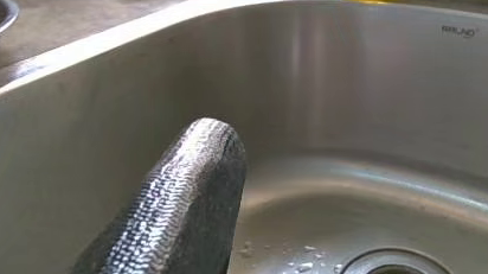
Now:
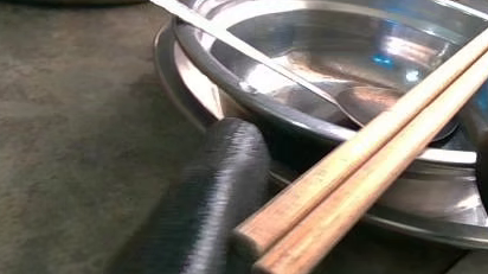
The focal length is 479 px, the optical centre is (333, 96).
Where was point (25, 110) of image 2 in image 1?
out of view
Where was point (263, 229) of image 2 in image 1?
out of view
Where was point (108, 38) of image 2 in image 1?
out of view
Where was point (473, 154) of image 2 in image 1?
out of view
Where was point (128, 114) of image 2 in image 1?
out of view
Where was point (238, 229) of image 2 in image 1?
out of view
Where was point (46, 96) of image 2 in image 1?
out of view
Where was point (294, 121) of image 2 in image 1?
out of view
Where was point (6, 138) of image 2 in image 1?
out of view
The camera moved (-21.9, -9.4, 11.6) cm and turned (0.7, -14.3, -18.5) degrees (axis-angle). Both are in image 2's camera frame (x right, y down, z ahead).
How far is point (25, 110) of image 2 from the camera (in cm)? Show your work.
Match in image 1: out of view, so can't triangulate
Depth ≈ 16.4 cm
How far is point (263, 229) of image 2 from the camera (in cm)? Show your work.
Match in image 1: out of view, so can't triangulate
Depth ≈ 6.9 cm
